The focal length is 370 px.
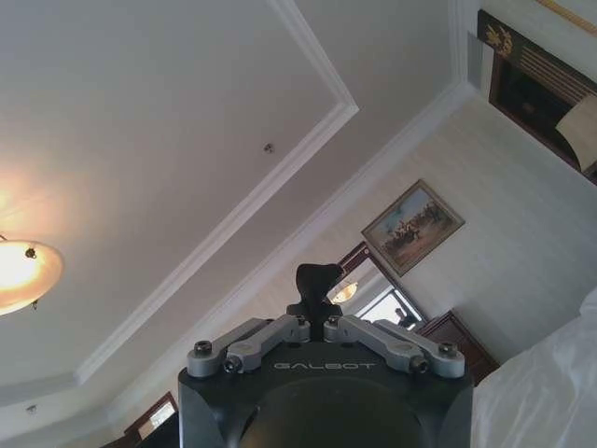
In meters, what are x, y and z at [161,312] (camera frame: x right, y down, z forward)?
(-1.310, 0.845, 3.601)

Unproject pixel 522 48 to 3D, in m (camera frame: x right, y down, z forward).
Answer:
(1.504, -1.178, 2.384)

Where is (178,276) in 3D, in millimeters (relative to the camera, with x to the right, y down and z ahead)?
(-1077, 465, 3396)

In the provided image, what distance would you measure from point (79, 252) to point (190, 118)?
1.217 m

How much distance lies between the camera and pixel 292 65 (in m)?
2.370

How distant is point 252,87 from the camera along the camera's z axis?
7.537ft

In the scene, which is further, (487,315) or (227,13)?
(487,315)

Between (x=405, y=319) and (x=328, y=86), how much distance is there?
2204 mm

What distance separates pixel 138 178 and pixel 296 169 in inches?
50.62

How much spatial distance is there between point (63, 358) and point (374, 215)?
3.307 meters

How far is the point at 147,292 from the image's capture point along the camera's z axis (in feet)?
11.154

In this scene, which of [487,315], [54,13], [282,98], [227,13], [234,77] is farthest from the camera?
[487,315]

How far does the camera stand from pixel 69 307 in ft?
9.386

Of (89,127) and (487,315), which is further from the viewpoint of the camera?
(487,315)

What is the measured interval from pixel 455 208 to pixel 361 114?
1.286 meters

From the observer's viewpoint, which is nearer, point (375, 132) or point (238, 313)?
point (375, 132)

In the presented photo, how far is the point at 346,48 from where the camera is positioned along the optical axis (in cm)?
239.1

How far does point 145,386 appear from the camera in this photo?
4.580 metres

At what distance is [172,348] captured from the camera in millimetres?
4410

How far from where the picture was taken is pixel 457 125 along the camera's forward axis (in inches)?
139.91

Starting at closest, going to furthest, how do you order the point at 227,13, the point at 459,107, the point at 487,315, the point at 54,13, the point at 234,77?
the point at 54,13
the point at 227,13
the point at 234,77
the point at 487,315
the point at 459,107

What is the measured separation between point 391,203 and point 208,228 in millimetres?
1824

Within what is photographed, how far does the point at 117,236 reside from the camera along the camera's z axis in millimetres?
2582
